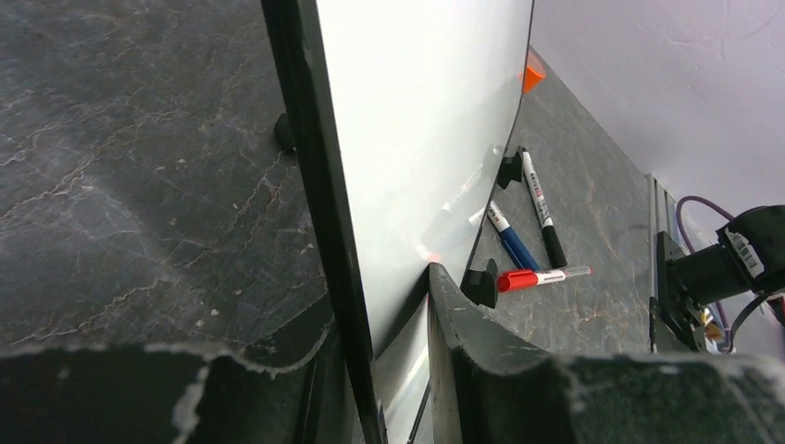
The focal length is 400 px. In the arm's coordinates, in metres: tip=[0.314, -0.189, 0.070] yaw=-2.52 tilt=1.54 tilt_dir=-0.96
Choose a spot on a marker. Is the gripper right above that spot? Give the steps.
Marker: pixel (554, 250)
Spot straight below the gripper: (393, 272)
Error right in the image: about 0.210 m
Error up in the image: about 0.124 m
Image right, in the arm's axes = (cos(yaw), sin(yaw)) = (cos(-2.52), sin(-2.52)) = (-0.813, -0.582)
Image up, in the arm's axes = (-sin(yaw), cos(yaw)) = (0.582, -0.813)
Move = error right * image right + error up * image up = 0.210 * (-0.813, -0.582) + 0.124 * (0.582, -0.813) = (-0.099, -0.223) m
Target = tip + move = (0.314, -0.189) + (-0.099, -0.223) = (0.215, -0.412) m
Distance to move = sqrt((-0.099)^2 + (-0.223)^2) = 0.244 m
Lined up (within 0.02 m)? 0.244 >= 0.02, so no
